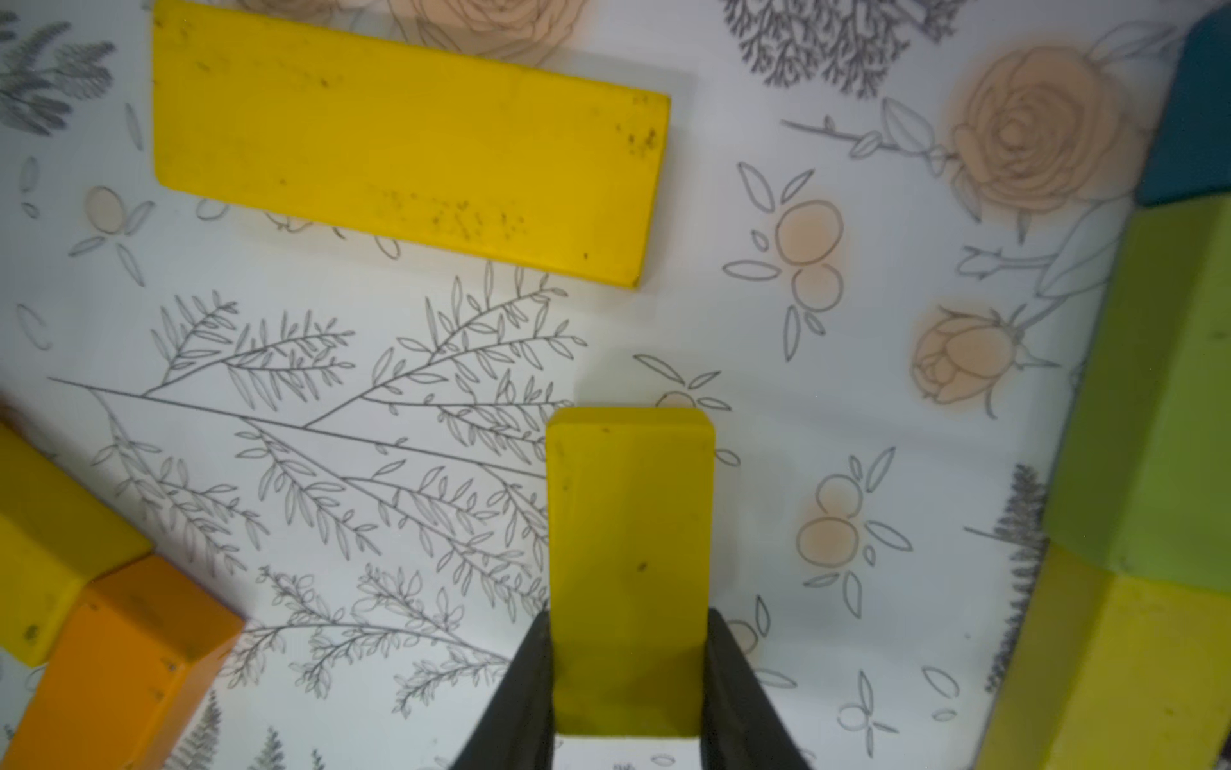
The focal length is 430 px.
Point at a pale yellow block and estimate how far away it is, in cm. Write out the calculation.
Pixel: (630, 461)
Edge pixels: (550, 570), (708, 572)
Span in the image = √((708 - 550)² + (572 - 570)²) = 158 px
Actual span ≈ 2.9 cm
Depth = focal length × actual span / span in the image = 430 × 2.9 / 158 = 7.9 cm
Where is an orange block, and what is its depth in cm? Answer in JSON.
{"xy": [147, 637], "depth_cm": 9.4}
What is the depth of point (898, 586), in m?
0.094
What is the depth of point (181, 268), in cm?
9.6
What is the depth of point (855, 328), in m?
0.087
